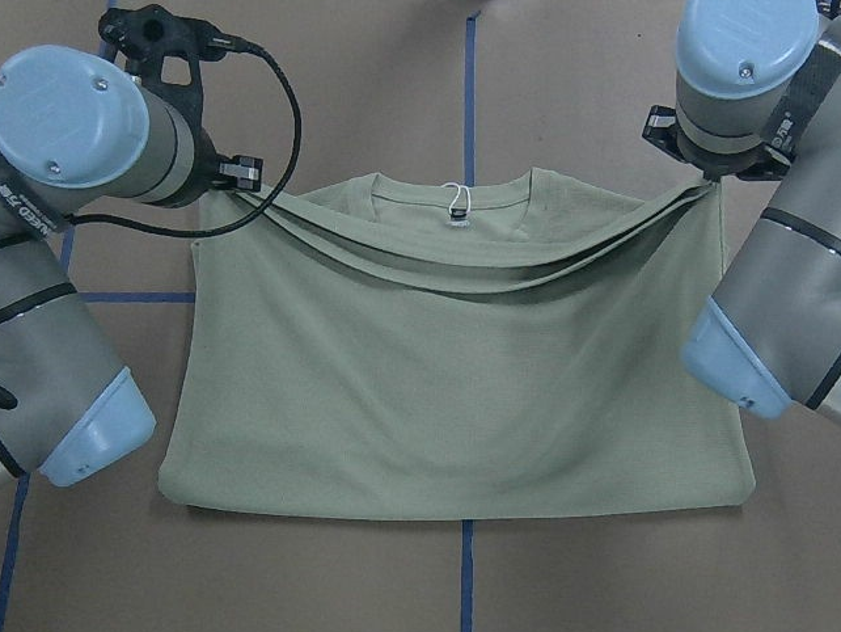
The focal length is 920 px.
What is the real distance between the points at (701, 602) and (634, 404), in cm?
18.4
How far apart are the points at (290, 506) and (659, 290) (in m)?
0.40
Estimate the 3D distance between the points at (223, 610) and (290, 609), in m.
0.06
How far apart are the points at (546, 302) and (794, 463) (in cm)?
27.6
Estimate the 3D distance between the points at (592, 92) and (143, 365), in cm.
54.4
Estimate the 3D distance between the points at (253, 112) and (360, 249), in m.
0.22
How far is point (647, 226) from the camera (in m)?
0.87
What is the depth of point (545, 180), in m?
0.94
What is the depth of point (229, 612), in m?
0.79
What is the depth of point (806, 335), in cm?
53.1
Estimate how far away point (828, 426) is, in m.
0.86
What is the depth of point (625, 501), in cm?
81.8
